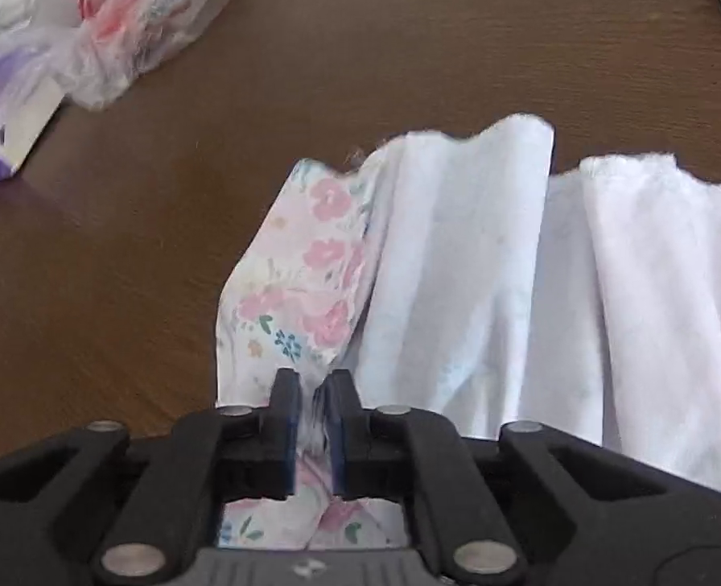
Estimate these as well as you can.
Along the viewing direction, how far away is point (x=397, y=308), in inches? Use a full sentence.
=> Point (x=397, y=308) lies at roughly 6.9 in from the camera.
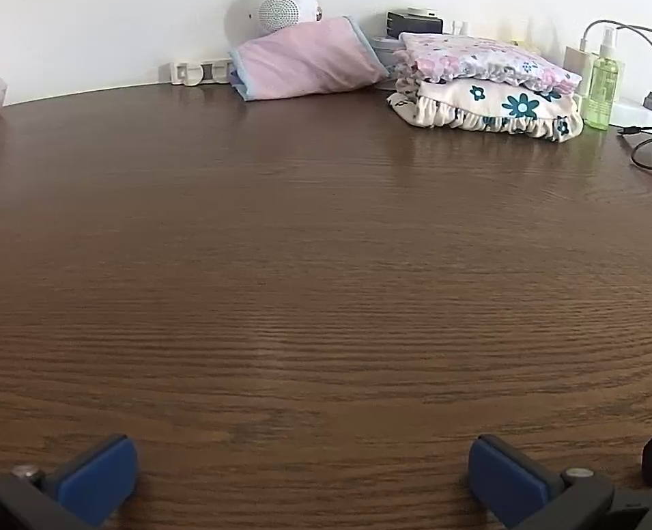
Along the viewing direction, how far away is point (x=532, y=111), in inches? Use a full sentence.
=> Point (x=532, y=111) lies at roughly 17.5 in from the camera.
